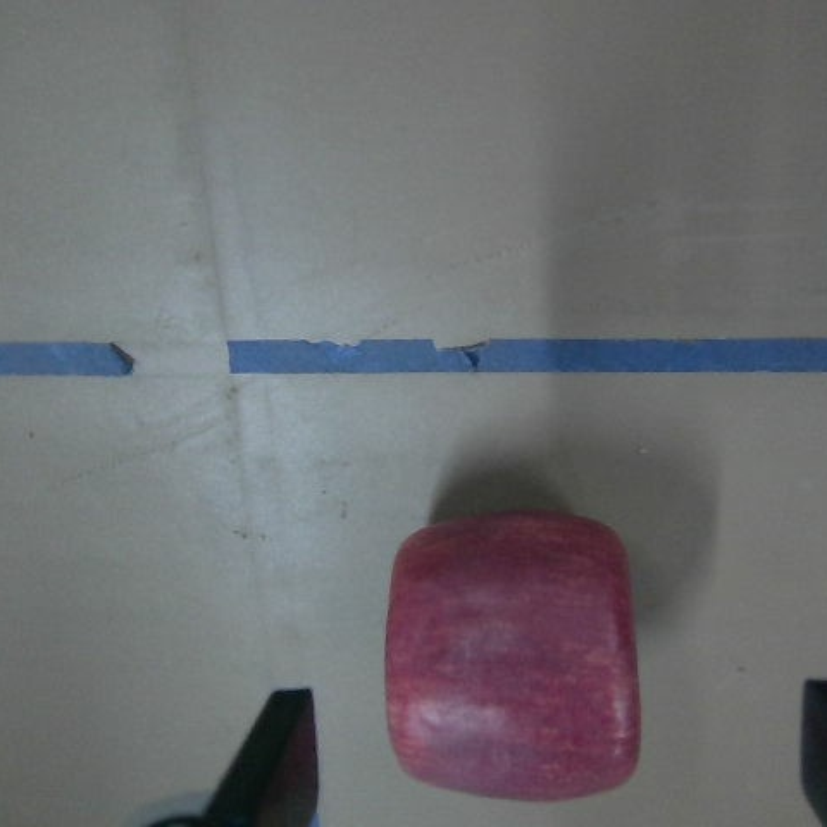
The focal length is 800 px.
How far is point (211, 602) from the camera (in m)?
0.262
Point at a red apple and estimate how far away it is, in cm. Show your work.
Pixel: (512, 650)
Edges: (386, 657), (634, 657)
Apparent span = 634 - 386 = 248 px
Actual span ≈ 6.1 cm
Depth = focal length × actual span / apparent span = 800 × 6.1 / 248 = 19.7 cm
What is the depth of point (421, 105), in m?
0.202
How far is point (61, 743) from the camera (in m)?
0.288
